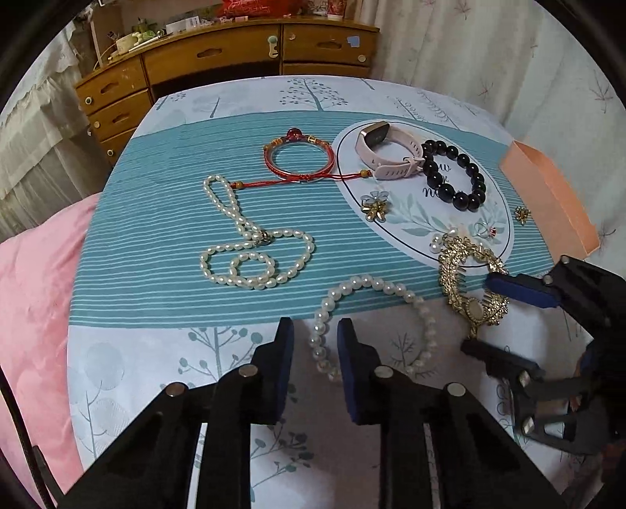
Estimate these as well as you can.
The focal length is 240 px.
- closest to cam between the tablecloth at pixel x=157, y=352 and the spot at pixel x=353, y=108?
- The tablecloth at pixel x=157, y=352
